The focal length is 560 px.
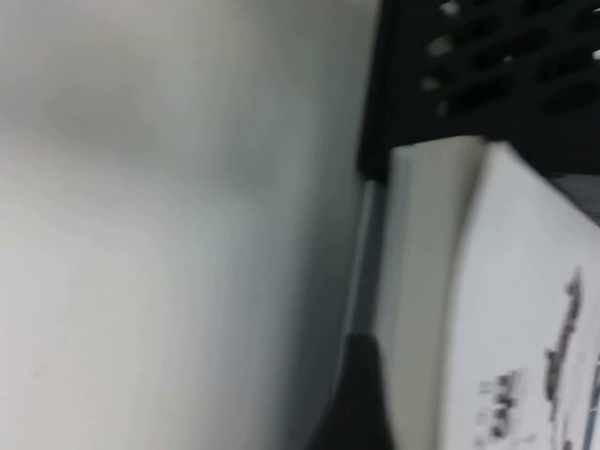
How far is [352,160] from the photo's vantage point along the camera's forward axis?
0.28 metres

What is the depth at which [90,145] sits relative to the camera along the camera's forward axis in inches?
6.94

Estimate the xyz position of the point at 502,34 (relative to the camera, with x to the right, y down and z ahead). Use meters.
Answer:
(0.078, -0.075, 0.216)

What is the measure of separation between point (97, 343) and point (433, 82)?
0.16 meters

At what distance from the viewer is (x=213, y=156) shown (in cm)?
21.6

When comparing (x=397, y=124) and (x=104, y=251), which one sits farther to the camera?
(x=397, y=124)

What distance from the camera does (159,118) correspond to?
0.20m

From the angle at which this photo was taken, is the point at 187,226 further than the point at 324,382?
No

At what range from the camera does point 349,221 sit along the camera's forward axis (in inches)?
10.86

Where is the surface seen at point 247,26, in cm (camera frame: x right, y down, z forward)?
(-2.0, -8.3, 22.9)

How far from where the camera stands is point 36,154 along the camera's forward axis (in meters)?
0.16

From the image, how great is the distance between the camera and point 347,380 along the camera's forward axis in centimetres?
9.0

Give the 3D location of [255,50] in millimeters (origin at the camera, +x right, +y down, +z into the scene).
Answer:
(-17, -75, 233)

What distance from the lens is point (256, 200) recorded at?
235 millimetres

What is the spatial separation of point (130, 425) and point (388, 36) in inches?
7.35

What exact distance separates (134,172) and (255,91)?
0.228 feet

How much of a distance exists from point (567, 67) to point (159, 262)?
0.16 m

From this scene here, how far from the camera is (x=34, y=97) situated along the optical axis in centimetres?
16.2

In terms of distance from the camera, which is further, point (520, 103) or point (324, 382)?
point (324, 382)

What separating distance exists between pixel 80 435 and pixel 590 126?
19.3 cm

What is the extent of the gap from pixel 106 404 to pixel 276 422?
0.09 m
